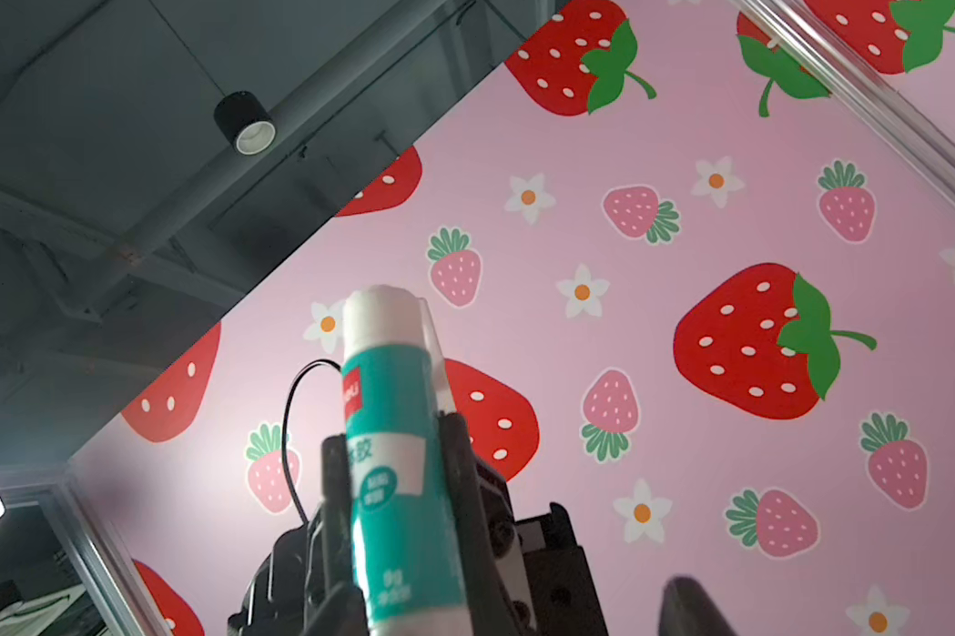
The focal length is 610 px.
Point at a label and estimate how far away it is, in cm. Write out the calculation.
Position in the image: (402, 518)
Edge pixels: (352, 489), (444, 474)
Size in pixels = sqrt((444 - 352)**2 + (489 - 474)**2) = 93 px
Physical size ~ 1.7 cm
Depth = focal length * physical size / size in pixels = 610 * 1.7 / 93 = 11.2 cm
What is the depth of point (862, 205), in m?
0.719
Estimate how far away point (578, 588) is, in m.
0.169
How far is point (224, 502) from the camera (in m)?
0.700
